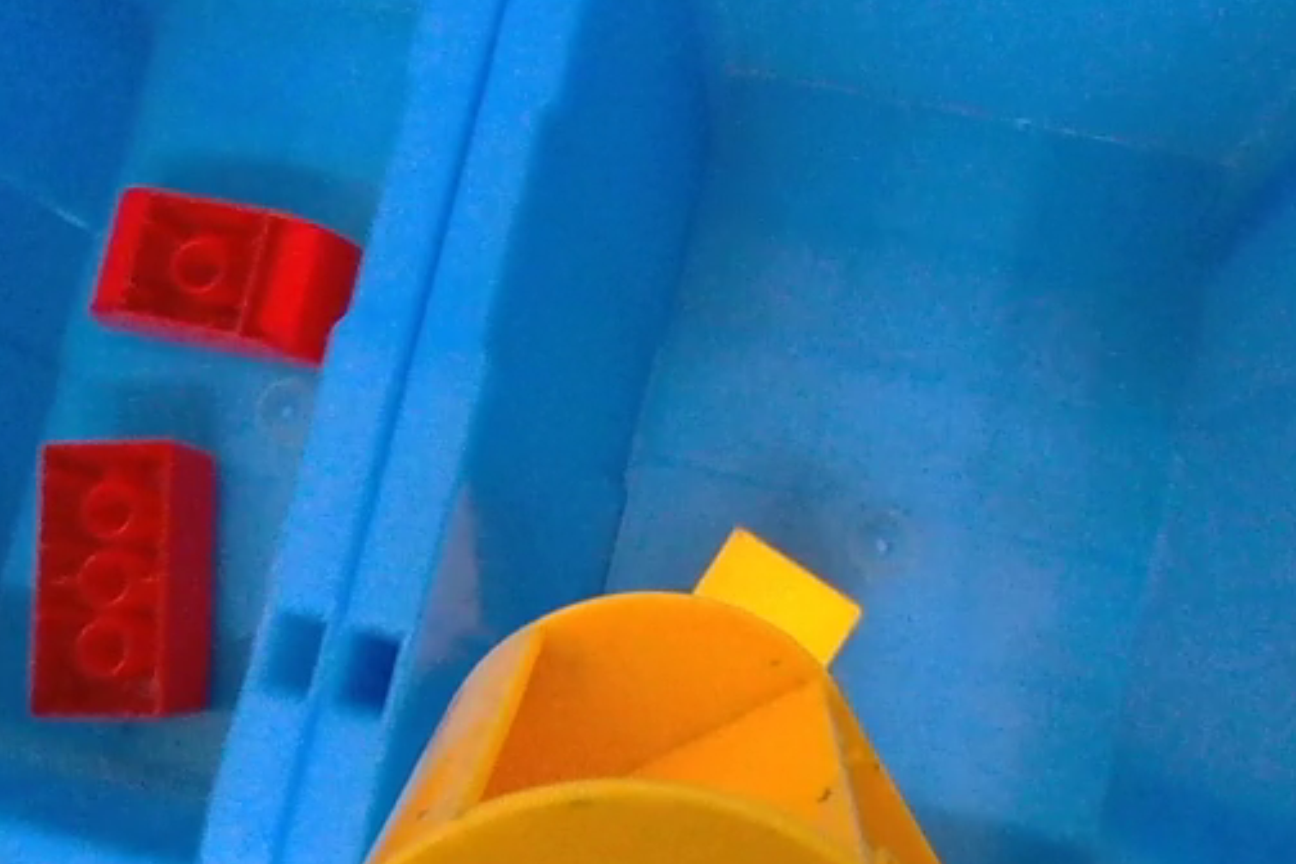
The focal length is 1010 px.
Splitting the image down the middle and listing items per half, on which half's list, right or left, does the blue bin near <1078, 302> not appear?
a: left
b: right
a
If you stood opposite the camera facing the lens, which side is the red lego near <129, 507> on, right or left?
a: left
b: right
b
Is the claim 'the blue bin near <1078, 302> is not on the left side of the photo' correct?
a: no
b: yes
b
